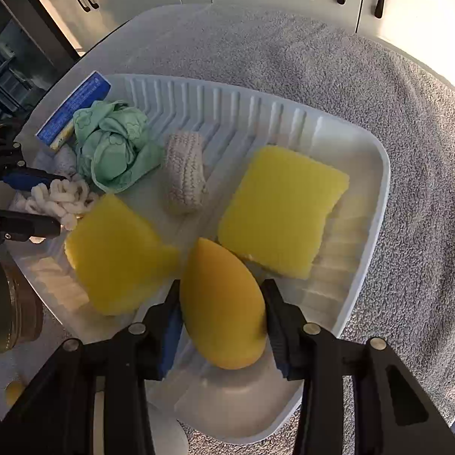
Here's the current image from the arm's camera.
Work out how far the yellow egg-shaped sponge at pixel [223, 308] is from the camera's viewpoint. 91 mm
Would the yellow egg-shaped sponge at pixel [223, 308] go between two walls 70 mm apart? Answer yes or no. Yes
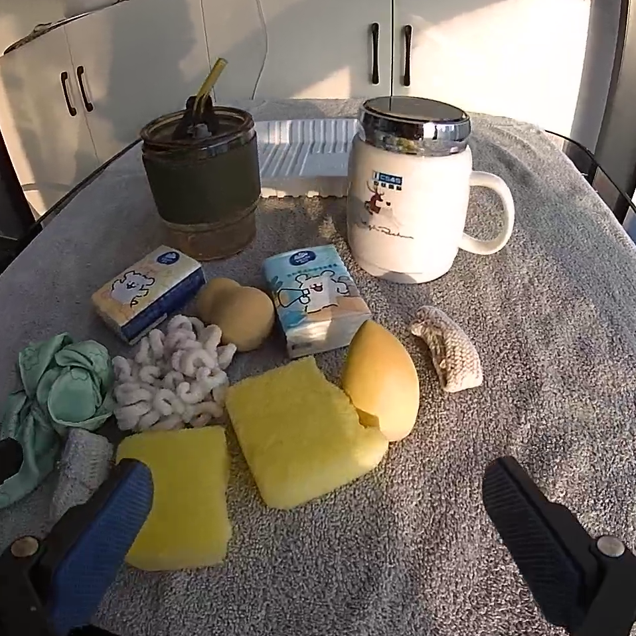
Work out how far the white mug at pixel [406, 209] is from the camera's viewpoint. 244 mm
Would the yellow sponge at pixel [303, 440] go between two walls 130 mm apart? Answer yes or no. Yes
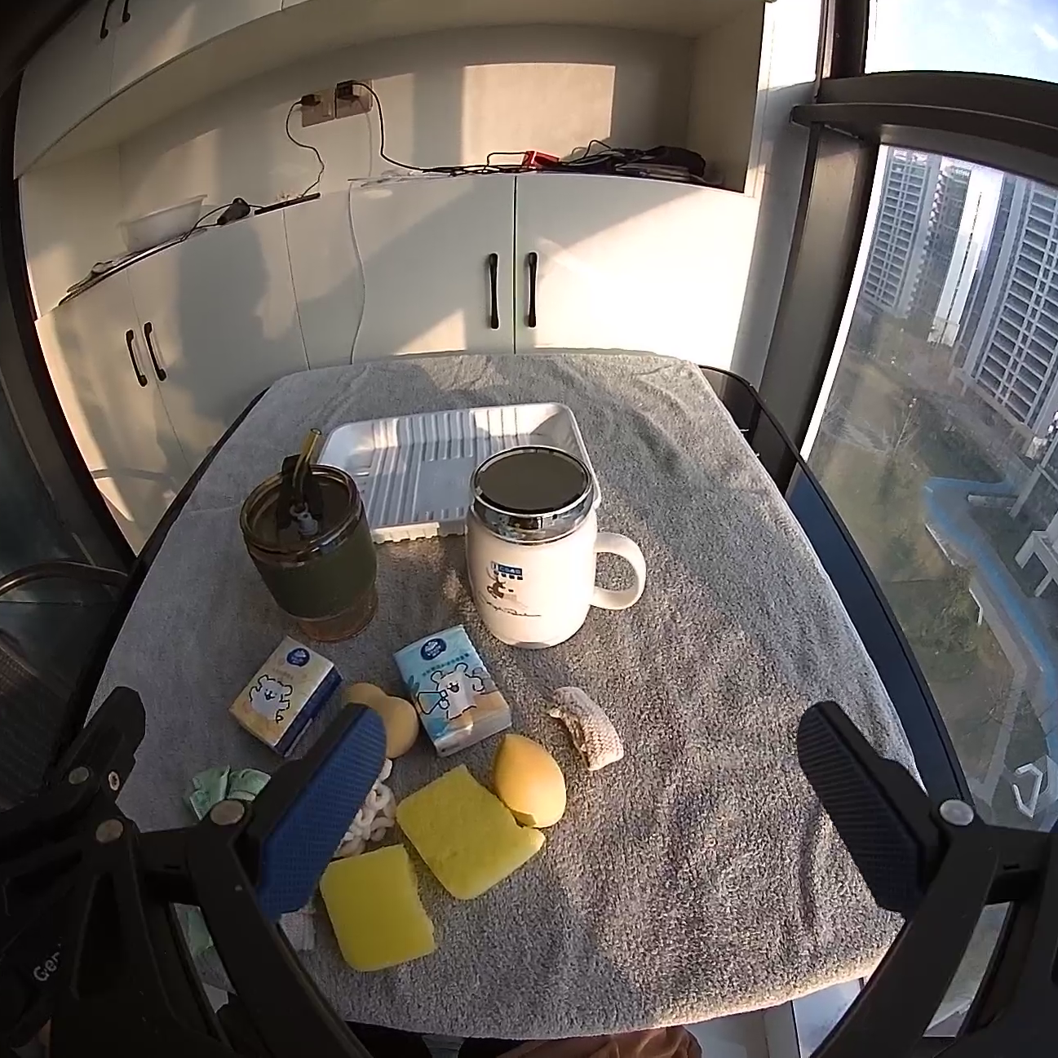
Work out how far the white mug at pixel [536, 540] is from the camera's viewpoint. 289 mm
Would the white mug at pixel [536, 540] go between two walls 220 mm apart? Answer yes or no. Yes
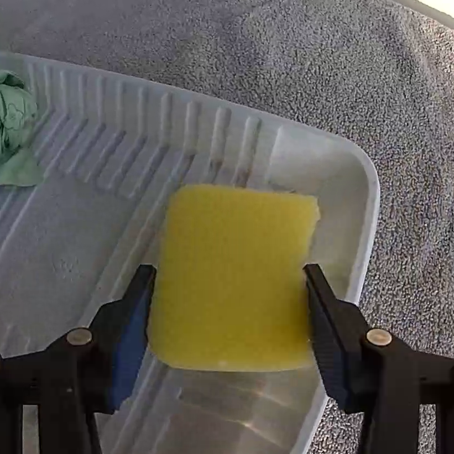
Work out how far the yellow sponge at pixel [228, 306] is from the camera's viewpoint. 101 mm
